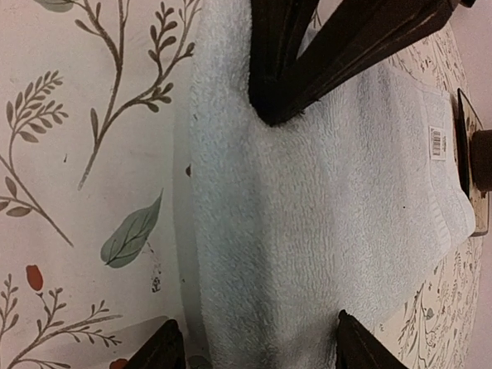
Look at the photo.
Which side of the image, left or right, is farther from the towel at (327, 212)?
Left
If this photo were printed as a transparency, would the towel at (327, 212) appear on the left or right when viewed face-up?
Right
